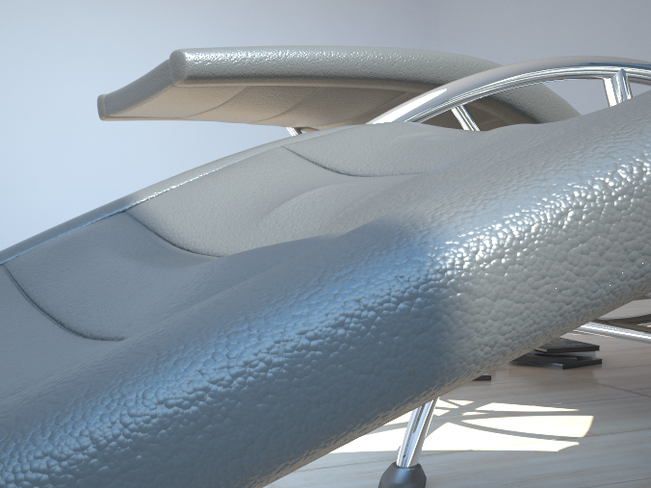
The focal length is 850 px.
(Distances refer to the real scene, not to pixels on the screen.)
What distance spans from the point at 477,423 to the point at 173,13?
4946 millimetres

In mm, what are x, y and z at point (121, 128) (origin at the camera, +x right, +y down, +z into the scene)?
(-1441, -818, 5974)

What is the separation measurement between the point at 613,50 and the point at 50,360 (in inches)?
216

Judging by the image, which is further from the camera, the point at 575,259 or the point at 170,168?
the point at 170,168

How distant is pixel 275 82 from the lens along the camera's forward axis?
1.33 meters

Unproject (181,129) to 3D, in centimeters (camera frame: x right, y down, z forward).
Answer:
(-105, -83, 617)

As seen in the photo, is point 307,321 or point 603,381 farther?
point 603,381

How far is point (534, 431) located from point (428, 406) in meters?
0.50

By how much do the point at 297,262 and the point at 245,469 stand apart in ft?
0.26

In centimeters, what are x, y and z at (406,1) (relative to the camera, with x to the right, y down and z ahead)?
(65, -195, 698)

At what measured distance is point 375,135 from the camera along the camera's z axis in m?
0.83

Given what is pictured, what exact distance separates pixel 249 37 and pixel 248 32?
0.04 m

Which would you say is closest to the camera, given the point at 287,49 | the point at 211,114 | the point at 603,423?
the point at 287,49

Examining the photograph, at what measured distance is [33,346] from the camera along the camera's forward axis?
440mm

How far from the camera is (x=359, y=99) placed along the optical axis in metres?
1.51

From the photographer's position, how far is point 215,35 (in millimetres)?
6260

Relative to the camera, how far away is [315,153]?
0.84 m

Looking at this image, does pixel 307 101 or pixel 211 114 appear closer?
pixel 307 101

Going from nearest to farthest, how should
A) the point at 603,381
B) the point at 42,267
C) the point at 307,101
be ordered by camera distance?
the point at 42,267, the point at 307,101, the point at 603,381

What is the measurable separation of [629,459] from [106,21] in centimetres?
516

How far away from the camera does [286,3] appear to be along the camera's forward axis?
6506 millimetres

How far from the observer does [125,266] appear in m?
0.56

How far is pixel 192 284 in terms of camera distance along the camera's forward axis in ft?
1.21
